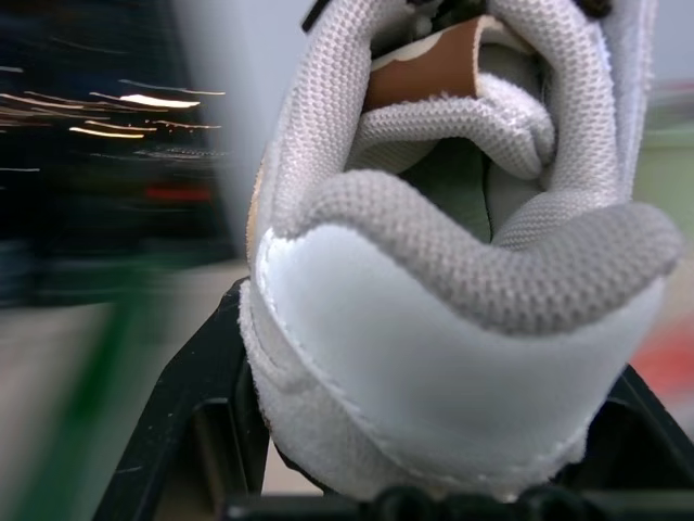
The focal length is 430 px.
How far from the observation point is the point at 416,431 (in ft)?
0.182

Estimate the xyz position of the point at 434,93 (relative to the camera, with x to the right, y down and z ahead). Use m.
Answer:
(0.014, -0.026, 0.065)

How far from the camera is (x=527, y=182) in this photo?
6.8 cm

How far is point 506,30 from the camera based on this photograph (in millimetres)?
63

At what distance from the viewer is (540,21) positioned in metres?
0.060

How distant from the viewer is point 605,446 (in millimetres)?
64

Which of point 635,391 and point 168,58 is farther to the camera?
point 168,58

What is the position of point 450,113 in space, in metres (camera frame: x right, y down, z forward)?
(0.016, -0.022, 0.065)

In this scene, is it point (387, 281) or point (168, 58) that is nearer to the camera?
point (387, 281)

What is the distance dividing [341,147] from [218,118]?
2.553ft

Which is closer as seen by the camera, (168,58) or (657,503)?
(657,503)

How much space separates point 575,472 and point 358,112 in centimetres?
6.6

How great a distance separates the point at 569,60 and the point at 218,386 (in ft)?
0.228

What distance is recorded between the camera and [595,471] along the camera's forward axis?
64mm

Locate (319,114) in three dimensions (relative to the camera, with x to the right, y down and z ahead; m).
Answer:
(-0.004, -0.021, 0.062)

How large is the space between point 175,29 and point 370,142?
91.1 cm

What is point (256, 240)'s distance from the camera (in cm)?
6.1

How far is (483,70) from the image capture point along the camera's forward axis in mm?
66

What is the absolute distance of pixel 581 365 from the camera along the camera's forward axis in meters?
0.053

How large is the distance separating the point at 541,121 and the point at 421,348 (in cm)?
3.8
